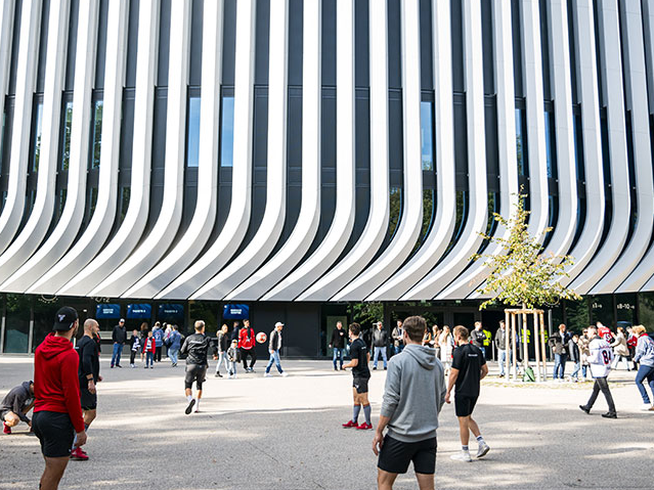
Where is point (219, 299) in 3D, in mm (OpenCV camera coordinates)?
(-4371, 2207, 27316)

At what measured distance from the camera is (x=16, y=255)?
1130 inches

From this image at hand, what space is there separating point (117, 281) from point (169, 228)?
3208 mm

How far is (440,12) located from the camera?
99.8 ft

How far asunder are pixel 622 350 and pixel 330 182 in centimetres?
1605

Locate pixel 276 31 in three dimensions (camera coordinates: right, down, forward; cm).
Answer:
(-224, -955, 2982)

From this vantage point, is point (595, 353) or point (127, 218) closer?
point (595, 353)

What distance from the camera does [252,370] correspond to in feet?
74.0

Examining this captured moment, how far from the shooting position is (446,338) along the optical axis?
21893 mm

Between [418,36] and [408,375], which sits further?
[418,36]

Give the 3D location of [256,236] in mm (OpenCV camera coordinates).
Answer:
(-3041, -354, 28885)

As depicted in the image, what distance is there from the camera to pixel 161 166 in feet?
98.6

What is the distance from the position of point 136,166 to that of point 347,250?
998 centimetres

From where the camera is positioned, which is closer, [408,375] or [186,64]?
[408,375]

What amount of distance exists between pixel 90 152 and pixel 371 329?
1497 centimetres

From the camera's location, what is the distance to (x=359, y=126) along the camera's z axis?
30.1 metres

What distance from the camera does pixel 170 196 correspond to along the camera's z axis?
2935 cm

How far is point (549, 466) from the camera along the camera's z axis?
7.86 m

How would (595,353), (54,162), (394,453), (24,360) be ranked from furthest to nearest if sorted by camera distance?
(54,162) → (24,360) → (595,353) → (394,453)

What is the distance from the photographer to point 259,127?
3001 centimetres

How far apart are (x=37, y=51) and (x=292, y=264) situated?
15929 mm

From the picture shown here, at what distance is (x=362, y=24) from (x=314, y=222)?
9625 mm

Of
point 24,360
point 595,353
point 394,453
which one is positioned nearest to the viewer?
point 394,453
